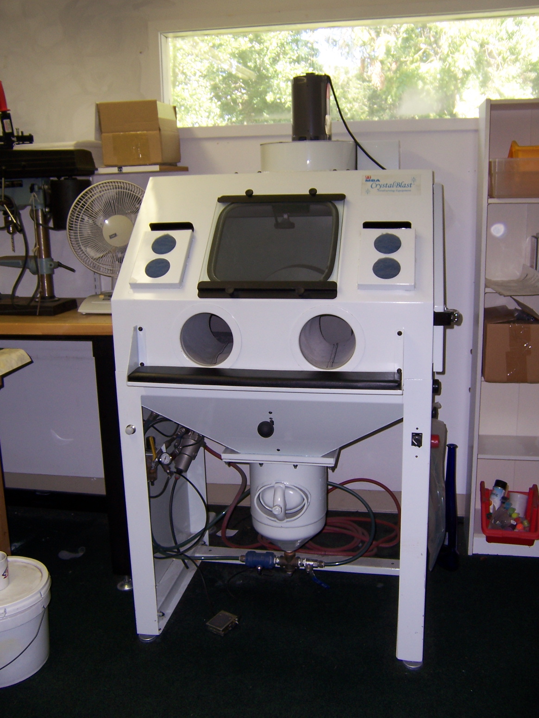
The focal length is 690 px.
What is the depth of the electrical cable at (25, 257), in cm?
242.0
